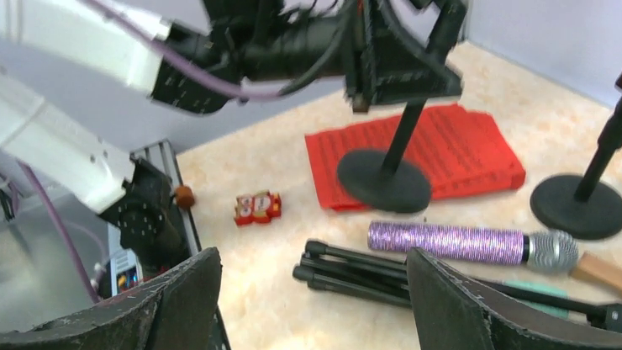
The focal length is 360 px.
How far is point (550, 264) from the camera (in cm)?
40.4
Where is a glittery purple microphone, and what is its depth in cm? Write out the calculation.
Position in the image: (545, 250)
Opposite edges: (368, 240), (577, 253)
Apparent size = sqrt((577 - 368)**2 + (253 - 240)**2) = 209 px
Physical size ~ 23.4 cm
Depth = focal length * physical size / apparent size = 360 * 23.4 / 209 = 40.3 cm
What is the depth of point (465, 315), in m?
0.09
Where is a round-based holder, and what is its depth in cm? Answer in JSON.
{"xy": [592, 219], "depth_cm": 45.2}
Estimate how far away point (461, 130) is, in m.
0.62
